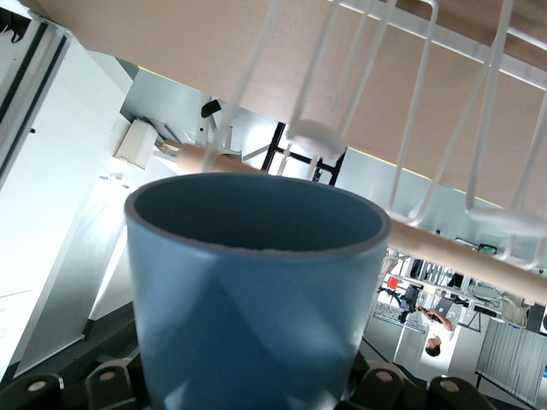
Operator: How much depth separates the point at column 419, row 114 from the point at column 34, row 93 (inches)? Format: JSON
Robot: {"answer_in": 5.7}
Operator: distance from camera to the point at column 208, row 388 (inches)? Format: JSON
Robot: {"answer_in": 3.5}
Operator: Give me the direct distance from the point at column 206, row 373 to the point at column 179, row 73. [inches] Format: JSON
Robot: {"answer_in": 18.7}
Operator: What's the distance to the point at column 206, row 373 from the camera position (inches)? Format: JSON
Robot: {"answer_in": 3.4}
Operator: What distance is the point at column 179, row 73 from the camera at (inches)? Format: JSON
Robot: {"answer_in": 18.8}
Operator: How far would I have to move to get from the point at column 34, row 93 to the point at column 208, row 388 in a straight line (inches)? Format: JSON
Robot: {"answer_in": 23.4}
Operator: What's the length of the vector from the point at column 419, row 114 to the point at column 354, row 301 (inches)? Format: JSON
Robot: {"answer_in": 13.1}
